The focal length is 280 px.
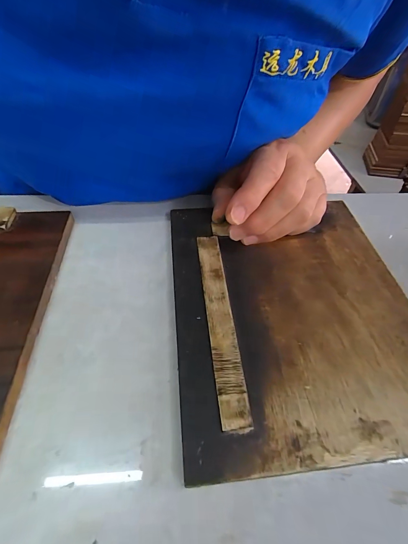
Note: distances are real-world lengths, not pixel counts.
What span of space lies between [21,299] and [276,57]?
0.707ft

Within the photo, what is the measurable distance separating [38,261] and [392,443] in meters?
0.243

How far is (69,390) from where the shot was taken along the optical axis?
16.0cm

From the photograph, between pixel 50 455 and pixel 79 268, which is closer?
pixel 50 455

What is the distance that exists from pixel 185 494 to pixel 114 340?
3.55 inches

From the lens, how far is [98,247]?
0.229 metres

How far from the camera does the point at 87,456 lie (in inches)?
5.54

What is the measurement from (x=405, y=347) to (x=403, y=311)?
29mm

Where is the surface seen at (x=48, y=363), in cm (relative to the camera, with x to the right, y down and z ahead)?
(-9.4, 5.5, 17.0)

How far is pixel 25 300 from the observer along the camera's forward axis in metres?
0.184

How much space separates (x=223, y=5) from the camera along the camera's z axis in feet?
0.467

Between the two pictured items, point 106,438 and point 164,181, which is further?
point 164,181

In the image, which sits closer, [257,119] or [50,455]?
[50,455]

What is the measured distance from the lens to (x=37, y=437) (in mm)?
146

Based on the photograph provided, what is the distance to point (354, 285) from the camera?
0.201 m

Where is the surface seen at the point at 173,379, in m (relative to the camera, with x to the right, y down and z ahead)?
(-0.018, 0.063, 0.164)

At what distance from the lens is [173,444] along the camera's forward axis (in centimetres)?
14.5

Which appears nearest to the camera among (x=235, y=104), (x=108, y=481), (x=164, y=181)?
(x=108, y=481)

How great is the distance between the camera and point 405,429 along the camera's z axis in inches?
5.75

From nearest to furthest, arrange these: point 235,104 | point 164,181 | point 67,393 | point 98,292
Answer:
1. point 67,393
2. point 235,104
3. point 98,292
4. point 164,181

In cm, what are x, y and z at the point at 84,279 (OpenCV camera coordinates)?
(-8.9, 0.5, 21.0)

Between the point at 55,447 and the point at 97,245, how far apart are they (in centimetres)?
14.1
